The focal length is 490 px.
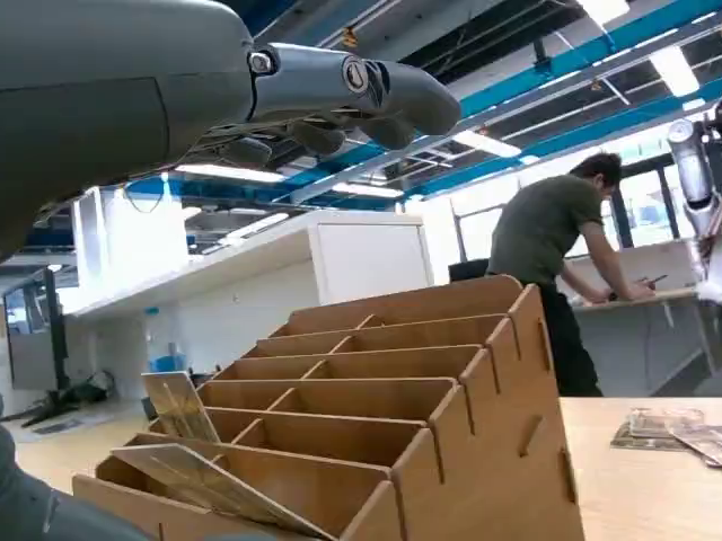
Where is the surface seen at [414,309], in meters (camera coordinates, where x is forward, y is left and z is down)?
(0.294, -0.031, 0.023)

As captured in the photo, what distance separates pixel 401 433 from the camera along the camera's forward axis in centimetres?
18.1

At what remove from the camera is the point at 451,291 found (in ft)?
0.919

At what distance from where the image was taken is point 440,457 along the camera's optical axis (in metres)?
0.169

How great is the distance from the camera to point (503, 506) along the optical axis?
0.191 meters

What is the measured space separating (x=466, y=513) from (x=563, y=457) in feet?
0.264

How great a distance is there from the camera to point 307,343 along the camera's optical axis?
0.314m

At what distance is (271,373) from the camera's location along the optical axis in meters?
0.300

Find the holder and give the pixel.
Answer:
(431, 384)

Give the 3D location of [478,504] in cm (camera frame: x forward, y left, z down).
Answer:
(18.1, -4.2, 8.5)

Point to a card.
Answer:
(178, 404)

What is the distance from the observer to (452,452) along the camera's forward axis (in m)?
0.174

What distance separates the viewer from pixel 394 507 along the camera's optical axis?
0.149 m
